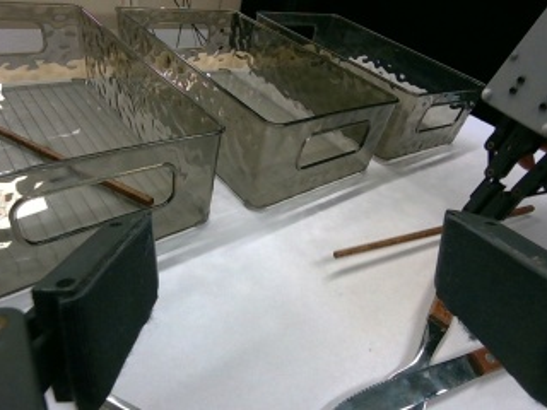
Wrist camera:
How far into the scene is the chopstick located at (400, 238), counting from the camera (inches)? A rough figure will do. 11 inches
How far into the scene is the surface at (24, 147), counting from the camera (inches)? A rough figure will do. 11 inches
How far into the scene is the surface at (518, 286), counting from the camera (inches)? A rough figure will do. 3 inches
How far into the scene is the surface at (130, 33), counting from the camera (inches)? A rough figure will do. 14 inches
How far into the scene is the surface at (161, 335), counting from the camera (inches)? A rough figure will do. 8 inches
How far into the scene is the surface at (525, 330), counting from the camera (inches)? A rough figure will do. 3 inches
